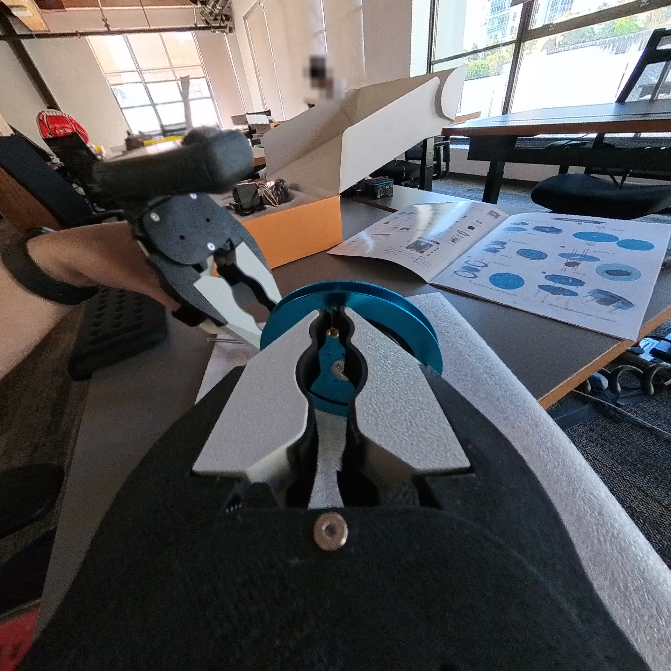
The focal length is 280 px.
[request] So how far away from us is pixel (612,14) in this picture? Measure in inches. Number only.
[reply] 86.8
[request] So how far away from us is pixel (196,266) in this picture? Measure in inches. Number only.
[reply] 9.0
[request] So how far away from us is pixel (479,97) in this picture? Measure in inches. Number only.
[reply] 128.6
[request] So how far away from us is pixel (620,286) in this picture? Measure in inches. Number only.
[reply] 12.6
